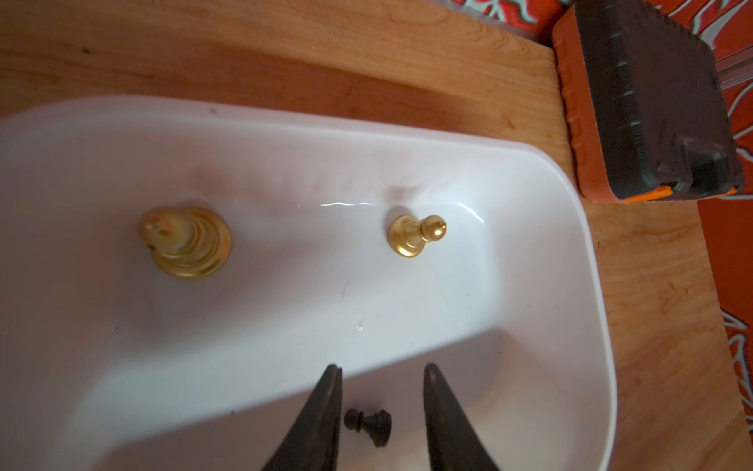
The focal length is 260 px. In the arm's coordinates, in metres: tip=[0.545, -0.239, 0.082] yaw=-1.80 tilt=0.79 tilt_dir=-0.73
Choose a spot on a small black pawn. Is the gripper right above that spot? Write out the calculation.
Small black pawn: at (369, 428)
Going straight down, the gripper lands at: (337, 347)
Offset right in the picture ≈ 0.017 m
Offset up in the picture ≈ -0.037 m
Picture right, in the arm's axes = (cos(yaw), sin(yaw)) = (cos(-1.80), sin(-1.80)) = (-0.227, -0.974)
Picture up, in the arm's axes = (-sin(yaw), cos(yaw)) = (0.974, -0.227)
Move = offset right × picture right + offset up × picture up = 0.017 × (-0.227, -0.974) + (-0.037) × (0.974, -0.227) = (-0.040, -0.008) m
New position = tip + move = (0.545, -0.239) + (-0.040, -0.008) = (0.505, -0.247) m
Length of the move = √((-0.040)² + (-0.008)²) = 0.041 m
Lined up (within 0.02 m)? 0.041 ≥ 0.02, so no
